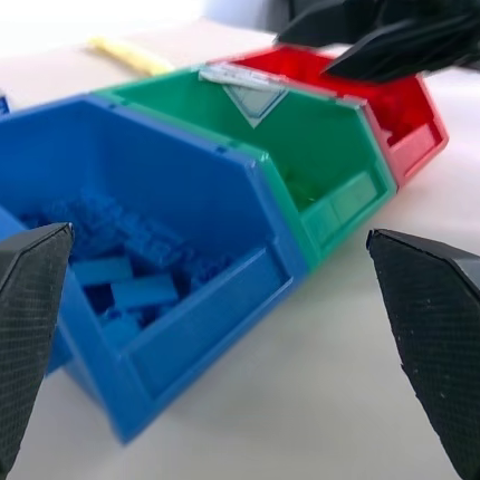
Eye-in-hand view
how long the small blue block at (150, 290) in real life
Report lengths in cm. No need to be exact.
3 centimeters
